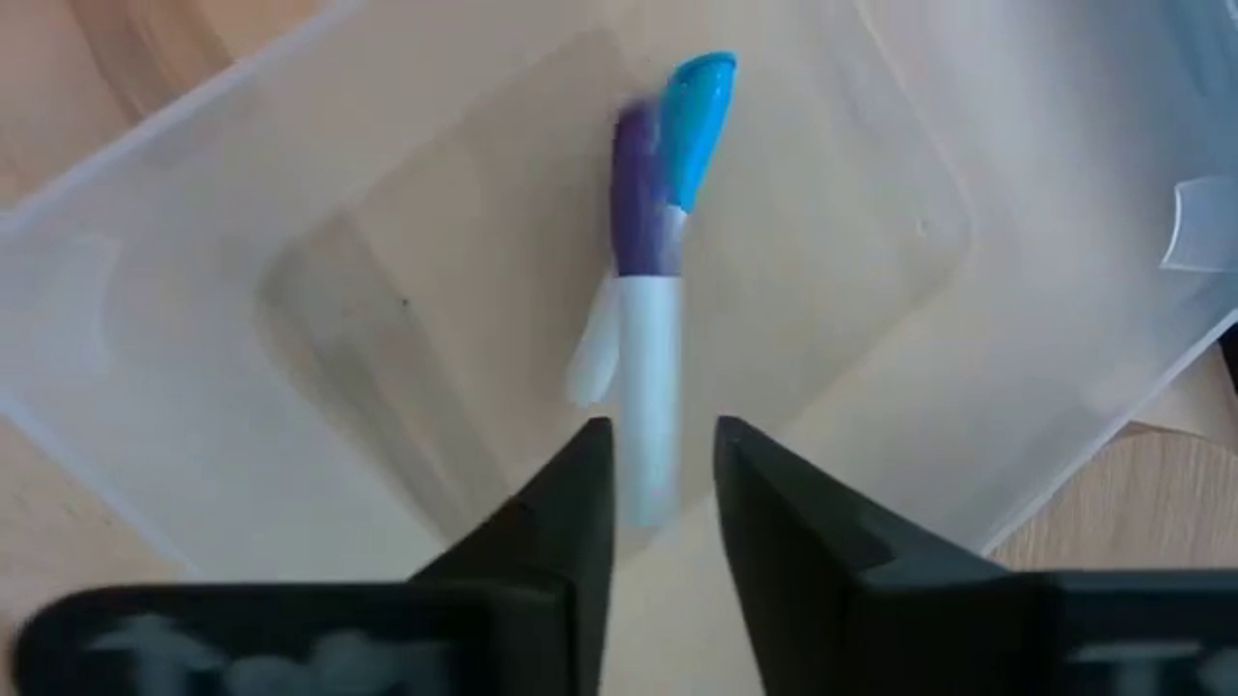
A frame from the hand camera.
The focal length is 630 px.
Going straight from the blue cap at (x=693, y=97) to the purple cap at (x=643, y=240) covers 3.6cm.
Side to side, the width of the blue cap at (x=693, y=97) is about 1.3cm.
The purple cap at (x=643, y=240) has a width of 1.3cm.
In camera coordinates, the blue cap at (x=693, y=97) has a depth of 14.4cm.
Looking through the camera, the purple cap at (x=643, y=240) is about 13.8cm away.
